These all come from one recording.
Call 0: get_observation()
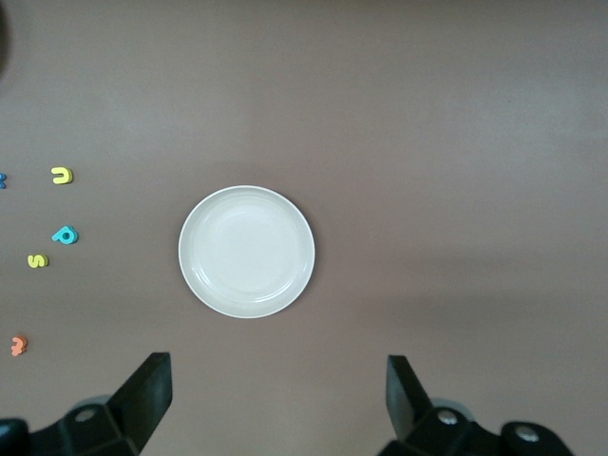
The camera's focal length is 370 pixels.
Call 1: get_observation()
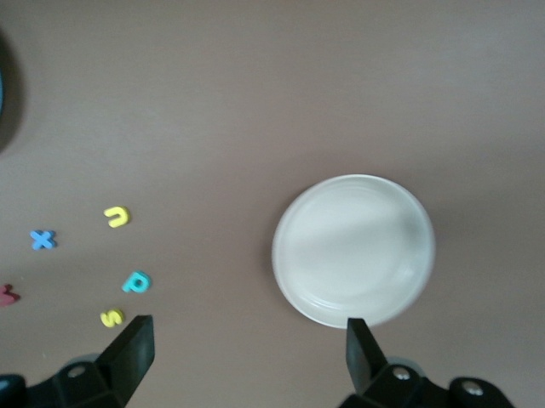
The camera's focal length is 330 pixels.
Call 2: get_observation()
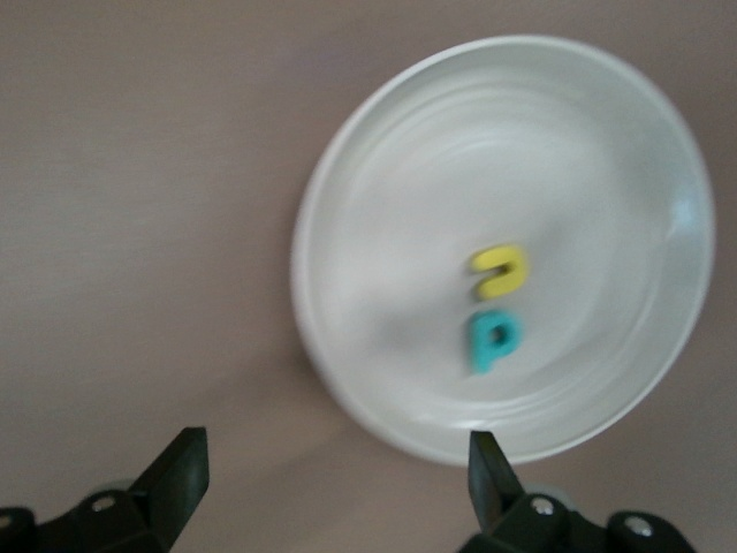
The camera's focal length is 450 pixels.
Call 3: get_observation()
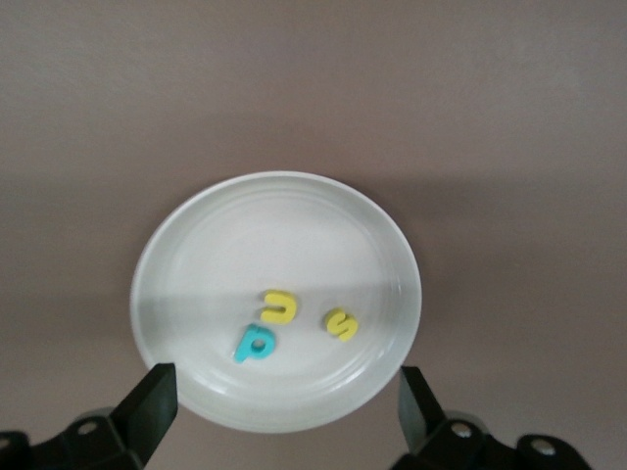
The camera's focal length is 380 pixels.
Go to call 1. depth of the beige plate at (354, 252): 0.426 m
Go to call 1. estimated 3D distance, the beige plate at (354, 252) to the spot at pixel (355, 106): 0.182 m
